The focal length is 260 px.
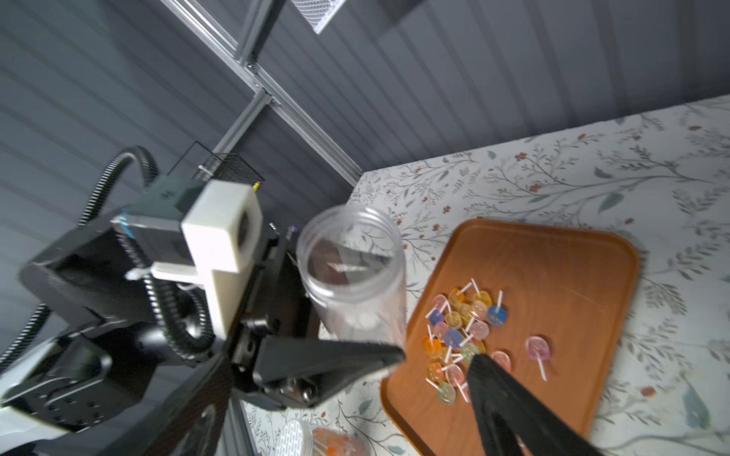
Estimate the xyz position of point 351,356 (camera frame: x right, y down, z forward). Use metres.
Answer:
(-0.001, 0.062, 0.129)

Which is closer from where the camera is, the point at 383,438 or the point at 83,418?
the point at 83,418

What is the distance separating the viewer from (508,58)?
1.207 feet

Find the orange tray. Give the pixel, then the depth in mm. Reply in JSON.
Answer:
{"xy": [553, 268], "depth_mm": 307}

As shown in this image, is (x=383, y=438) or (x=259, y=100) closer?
(x=383, y=438)

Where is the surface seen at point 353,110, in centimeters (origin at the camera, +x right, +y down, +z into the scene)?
(-0.2, -26.8, 64.4)

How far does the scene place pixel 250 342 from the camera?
0.493ft

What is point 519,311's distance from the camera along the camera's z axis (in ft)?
1.01

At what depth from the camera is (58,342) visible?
0.551ft

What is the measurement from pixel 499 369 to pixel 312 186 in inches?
30.85

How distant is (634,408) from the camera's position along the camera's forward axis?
21.4 centimetres

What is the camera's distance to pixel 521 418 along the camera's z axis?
67mm

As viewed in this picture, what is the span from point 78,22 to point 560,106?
0.91 meters

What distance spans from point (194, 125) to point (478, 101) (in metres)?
0.64

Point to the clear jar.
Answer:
(352, 276)

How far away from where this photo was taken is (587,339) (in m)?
0.25

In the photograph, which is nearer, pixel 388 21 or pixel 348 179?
pixel 388 21

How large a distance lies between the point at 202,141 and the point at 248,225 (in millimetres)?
649

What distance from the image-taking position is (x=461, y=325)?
1.139 ft
